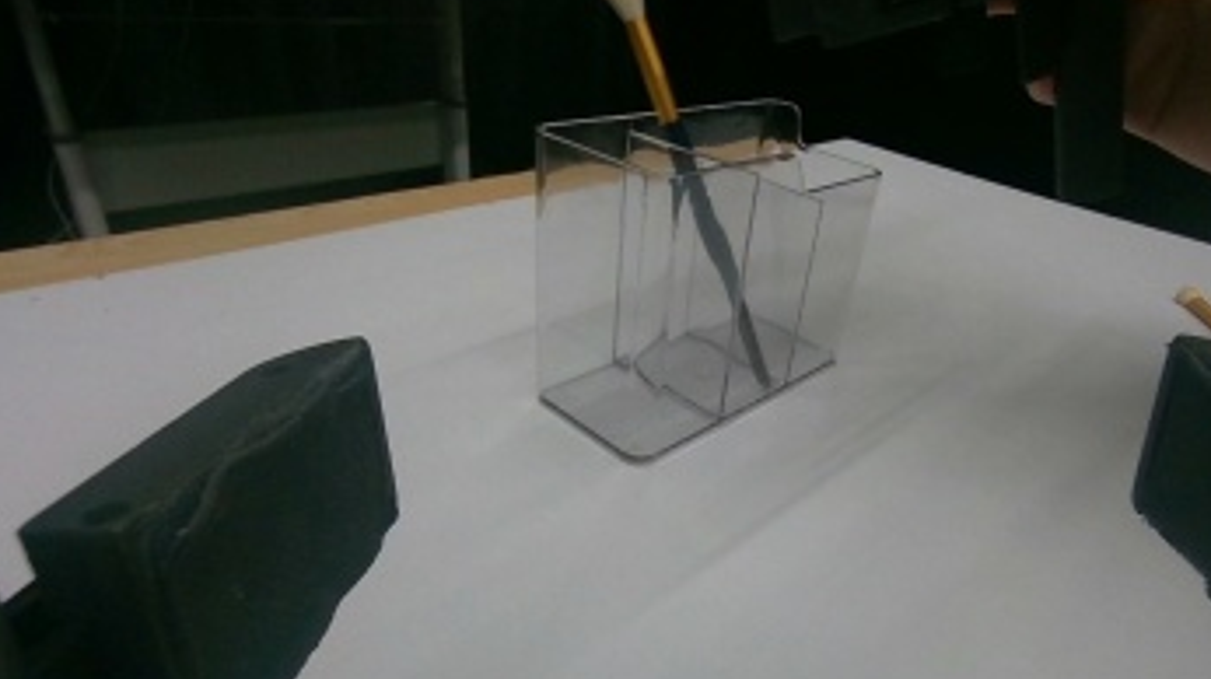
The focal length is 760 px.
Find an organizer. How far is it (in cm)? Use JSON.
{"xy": [705, 271], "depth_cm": 24.3}
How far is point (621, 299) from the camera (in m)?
0.248
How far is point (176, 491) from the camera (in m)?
0.057
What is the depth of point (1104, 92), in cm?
25.2
